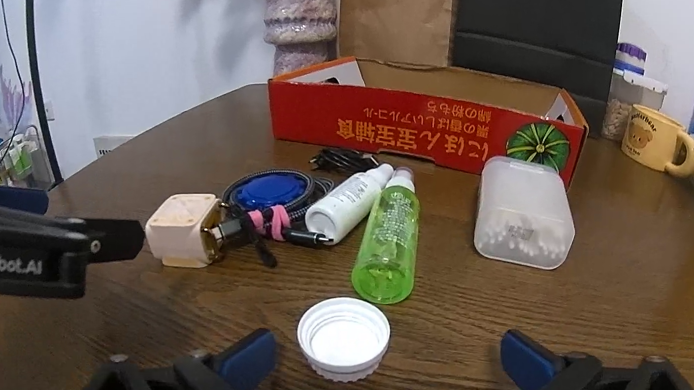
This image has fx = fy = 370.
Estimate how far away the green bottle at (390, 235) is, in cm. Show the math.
Physical span ≈ 3.1 cm
Endpoints: (363, 233), (418, 238)
Apparent span = √((418 − 363)² + (238 − 233)²) = 55 px
Depth = focal length × physical span ÷ apparent span = 370 × 3.1 ÷ 55 = 20.9 cm
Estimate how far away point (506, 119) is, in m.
0.300
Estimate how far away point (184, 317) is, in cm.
17.8
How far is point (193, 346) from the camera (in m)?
0.163
